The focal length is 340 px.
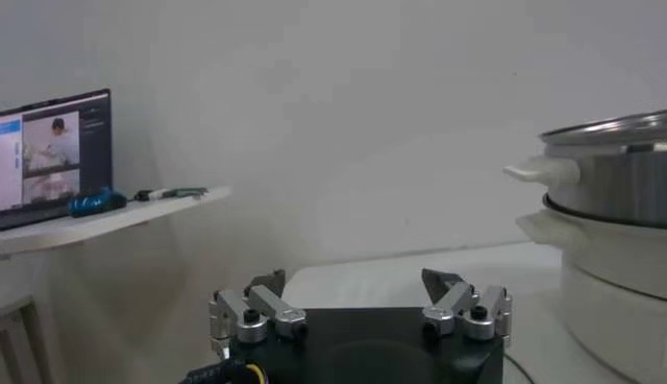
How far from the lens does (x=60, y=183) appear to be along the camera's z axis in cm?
73.2

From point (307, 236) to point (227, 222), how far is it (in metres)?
0.196

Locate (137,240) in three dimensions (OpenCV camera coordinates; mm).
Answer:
(-504, 114, 858)

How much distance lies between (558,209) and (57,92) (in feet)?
3.528

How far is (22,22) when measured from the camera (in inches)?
32.65

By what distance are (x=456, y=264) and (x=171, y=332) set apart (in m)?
0.731

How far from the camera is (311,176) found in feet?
2.456

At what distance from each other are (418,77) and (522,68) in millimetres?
191

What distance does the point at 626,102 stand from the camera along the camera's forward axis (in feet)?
2.006

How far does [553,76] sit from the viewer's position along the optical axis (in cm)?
62.8

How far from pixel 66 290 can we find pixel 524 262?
1125 mm

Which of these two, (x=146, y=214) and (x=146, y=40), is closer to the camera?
(x=146, y=214)

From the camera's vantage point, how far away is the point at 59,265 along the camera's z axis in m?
0.917

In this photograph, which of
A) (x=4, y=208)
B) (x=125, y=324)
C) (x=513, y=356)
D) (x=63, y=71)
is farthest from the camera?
(x=125, y=324)

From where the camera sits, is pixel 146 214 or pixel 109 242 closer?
pixel 146 214

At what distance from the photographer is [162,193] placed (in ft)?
2.137

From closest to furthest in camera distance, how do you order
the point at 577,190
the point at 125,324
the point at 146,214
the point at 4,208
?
1. the point at 577,190
2. the point at 146,214
3. the point at 4,208
4. the point at 125,324

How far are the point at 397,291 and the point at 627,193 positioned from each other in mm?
362

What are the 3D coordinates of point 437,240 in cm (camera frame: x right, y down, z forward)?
(21.0, 9.4, 71.7)

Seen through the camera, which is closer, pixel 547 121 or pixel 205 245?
pixel 547 121

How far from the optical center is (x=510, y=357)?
13.97 inches

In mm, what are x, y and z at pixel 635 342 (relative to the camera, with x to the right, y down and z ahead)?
(243, 120, 276)

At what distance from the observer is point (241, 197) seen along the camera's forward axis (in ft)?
2.583
